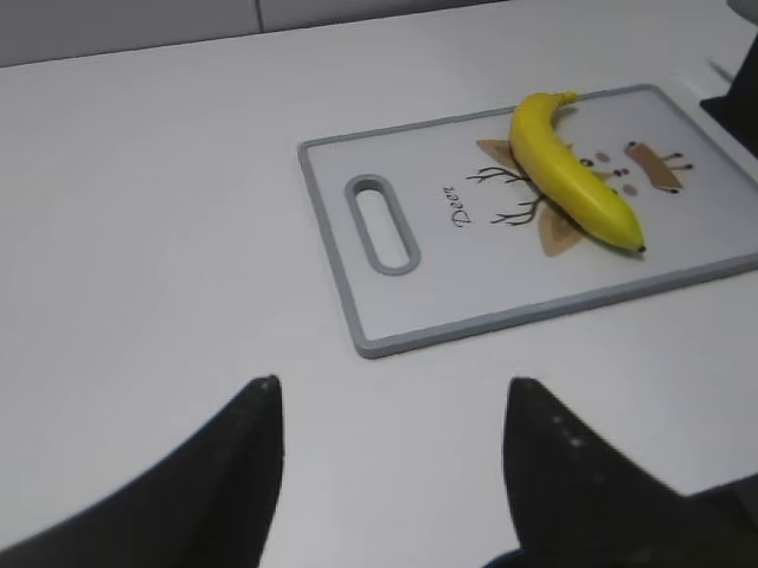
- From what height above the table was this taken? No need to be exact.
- The camera is at 34 centimeters.
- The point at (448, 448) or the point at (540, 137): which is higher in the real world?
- It's the point at (540, 137).
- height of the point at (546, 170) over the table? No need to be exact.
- Its height is 3 centimeters.
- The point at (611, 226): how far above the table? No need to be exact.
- It's 3 centimeters up.
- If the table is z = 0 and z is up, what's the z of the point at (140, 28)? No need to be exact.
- It's 2 centimeters up.
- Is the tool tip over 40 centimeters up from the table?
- Nope.
